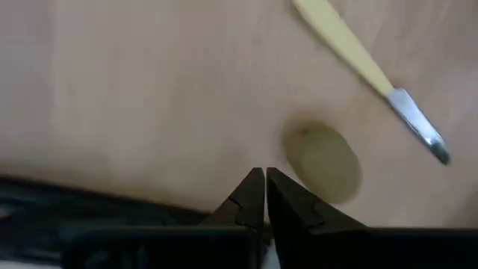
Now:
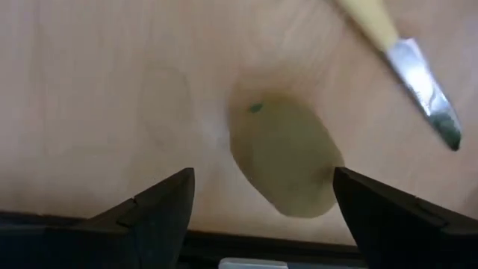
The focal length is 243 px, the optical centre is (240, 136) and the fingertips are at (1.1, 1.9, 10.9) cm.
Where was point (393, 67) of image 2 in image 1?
[395, 109]
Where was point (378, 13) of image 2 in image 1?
[376, 72]
